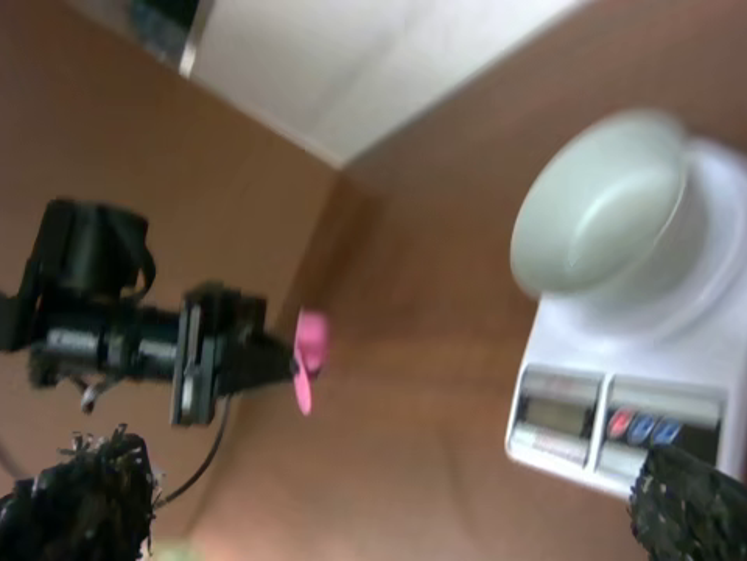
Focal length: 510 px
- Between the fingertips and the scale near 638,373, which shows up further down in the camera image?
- the fingertips
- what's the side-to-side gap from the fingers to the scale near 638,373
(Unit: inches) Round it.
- 5in to the right
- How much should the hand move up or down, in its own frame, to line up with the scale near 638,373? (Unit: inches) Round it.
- 4in down
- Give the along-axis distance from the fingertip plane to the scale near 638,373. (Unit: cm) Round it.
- 17cm
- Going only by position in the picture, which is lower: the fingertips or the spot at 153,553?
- the spot at 153,553
